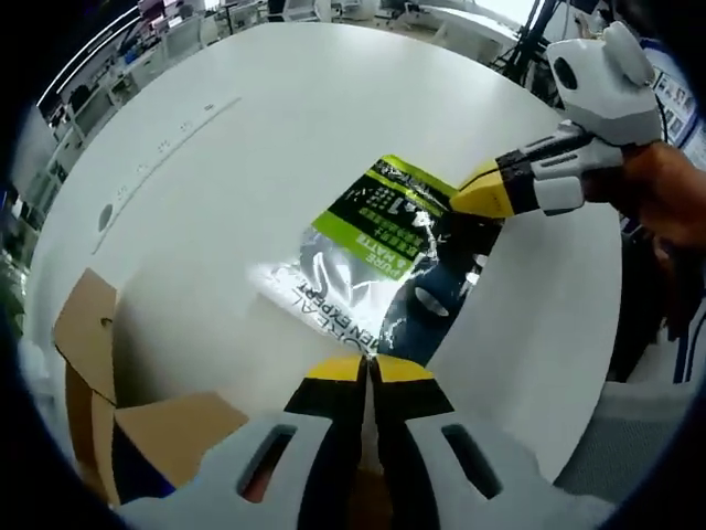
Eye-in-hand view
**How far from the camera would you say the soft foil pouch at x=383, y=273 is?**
Approximately 14.8 centimeters.

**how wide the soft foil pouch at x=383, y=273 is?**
Approximately 11.4 centimeters.

